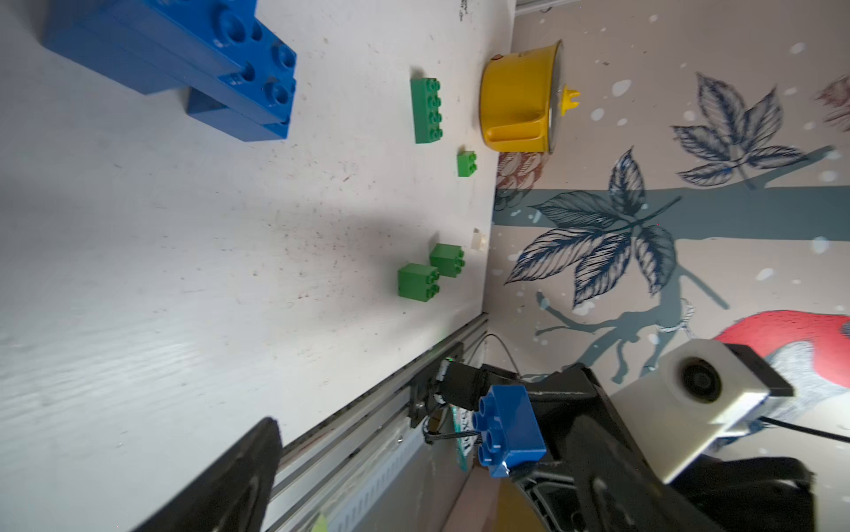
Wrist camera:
Sideways bump of the blue square lego brick at pixel <511, 446> with the gripper: leading edge is left or right, camera view?
right
If they were exactly equal in size, which would fill less of the frame: the blue square lego brick at pixel <511, 446> or the green studded brick at pixel <417, 275>?
the green studded brick
